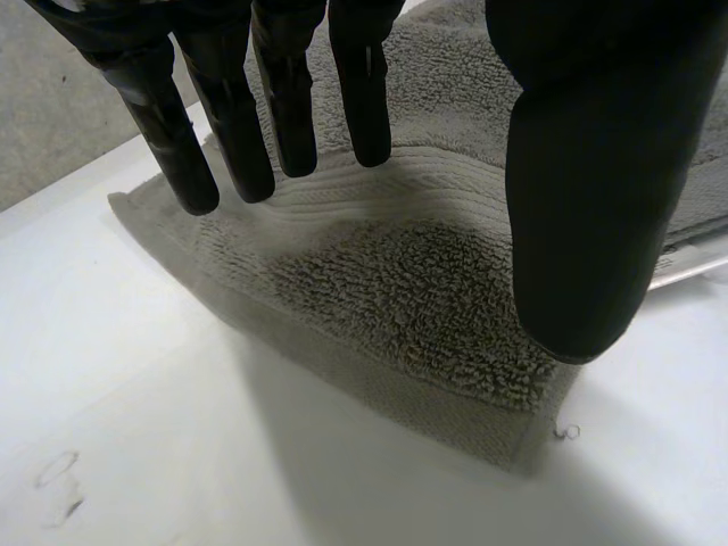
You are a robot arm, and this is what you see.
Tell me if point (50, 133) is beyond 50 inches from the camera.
No.
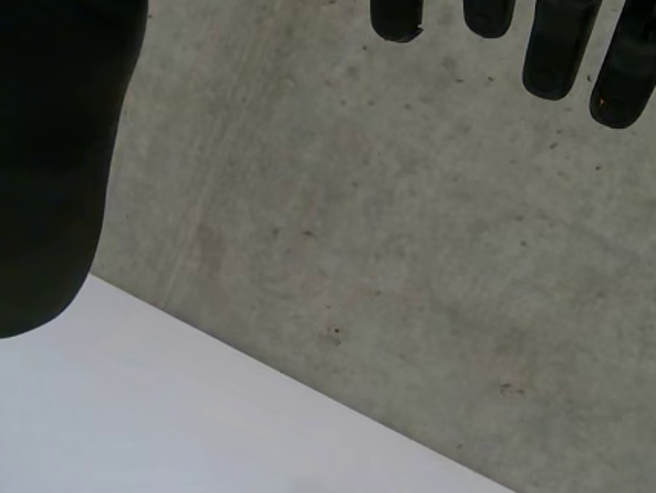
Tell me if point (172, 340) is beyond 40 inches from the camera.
No.
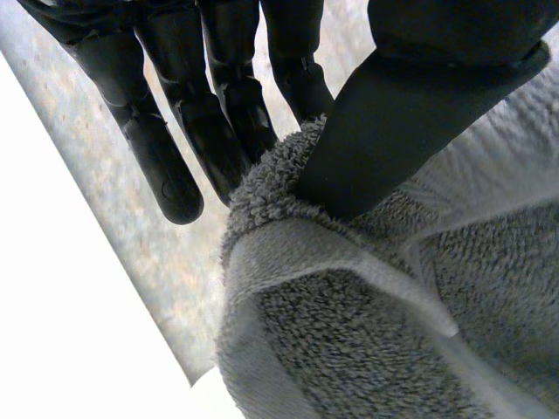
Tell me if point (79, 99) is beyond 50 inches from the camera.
No.
